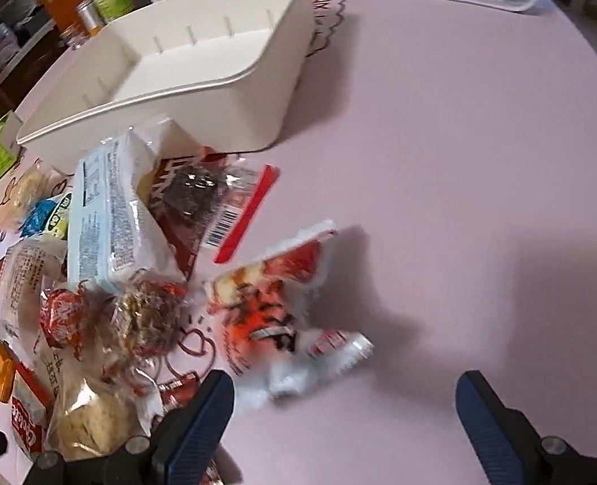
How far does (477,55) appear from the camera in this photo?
1.015ft

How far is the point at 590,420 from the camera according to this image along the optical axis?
13.8cm

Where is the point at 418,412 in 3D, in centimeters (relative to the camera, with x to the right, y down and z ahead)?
(6.8, 9.8, 17.3)

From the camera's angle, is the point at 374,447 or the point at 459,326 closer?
the point at 374,447

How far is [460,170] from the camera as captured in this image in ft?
0.79

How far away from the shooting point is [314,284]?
179 mm

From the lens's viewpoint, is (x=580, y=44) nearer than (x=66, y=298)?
No

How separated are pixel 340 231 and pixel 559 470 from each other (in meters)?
0.20

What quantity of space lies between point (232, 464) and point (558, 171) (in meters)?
0.33

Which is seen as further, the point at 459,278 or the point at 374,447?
the point at 459,278

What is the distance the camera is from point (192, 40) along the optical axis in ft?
1.37

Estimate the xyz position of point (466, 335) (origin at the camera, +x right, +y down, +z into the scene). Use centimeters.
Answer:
(10.2, 5.6, 18.7)

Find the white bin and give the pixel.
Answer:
[208, 79]

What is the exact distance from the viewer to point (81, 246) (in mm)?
254

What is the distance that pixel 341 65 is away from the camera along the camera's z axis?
330 mm

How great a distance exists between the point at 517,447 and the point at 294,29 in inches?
13.21

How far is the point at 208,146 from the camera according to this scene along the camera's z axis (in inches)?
11.23

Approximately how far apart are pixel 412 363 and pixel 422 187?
0.13 meters
